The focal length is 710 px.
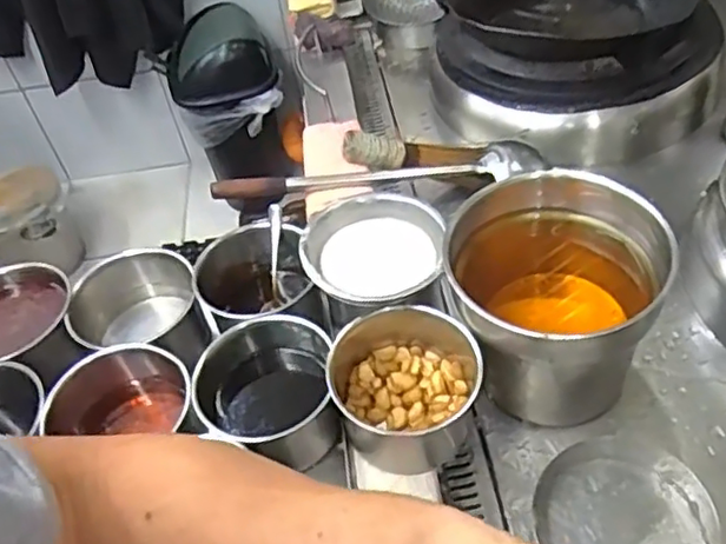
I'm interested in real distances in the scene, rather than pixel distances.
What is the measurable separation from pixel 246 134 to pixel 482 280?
124.0cm

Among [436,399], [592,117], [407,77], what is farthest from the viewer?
[407,77]

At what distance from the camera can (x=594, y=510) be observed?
771 millimetres

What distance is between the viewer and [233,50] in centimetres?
186.1

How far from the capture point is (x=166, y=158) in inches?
89.64

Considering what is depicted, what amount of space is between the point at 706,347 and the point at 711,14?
0.572m

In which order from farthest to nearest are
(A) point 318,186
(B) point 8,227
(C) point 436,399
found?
(B) point 8,227
(A) point 318,186
(C) point 436,399

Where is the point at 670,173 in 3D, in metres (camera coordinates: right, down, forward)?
(0.499, -0.160, 1.127)

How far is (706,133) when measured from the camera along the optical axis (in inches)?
46.33

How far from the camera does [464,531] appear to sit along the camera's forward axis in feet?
1.244

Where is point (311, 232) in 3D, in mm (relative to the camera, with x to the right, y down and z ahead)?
(-61, -48, 859)

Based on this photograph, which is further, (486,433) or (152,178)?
(152,178)

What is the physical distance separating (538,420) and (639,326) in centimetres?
20.6

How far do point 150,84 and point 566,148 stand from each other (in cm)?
129.9

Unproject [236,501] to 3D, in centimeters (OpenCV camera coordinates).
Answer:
(-6.5, 11.8, 37.3)

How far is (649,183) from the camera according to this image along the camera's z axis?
1.111m

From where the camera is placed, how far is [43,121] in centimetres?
210.5

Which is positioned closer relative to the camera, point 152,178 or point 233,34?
point 233,34

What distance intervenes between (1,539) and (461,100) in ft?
3.558

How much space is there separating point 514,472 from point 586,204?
321 millimetres

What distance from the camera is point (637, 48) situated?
3.593ft

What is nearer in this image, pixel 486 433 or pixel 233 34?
pixel 486 433

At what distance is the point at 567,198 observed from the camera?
79.6 cm
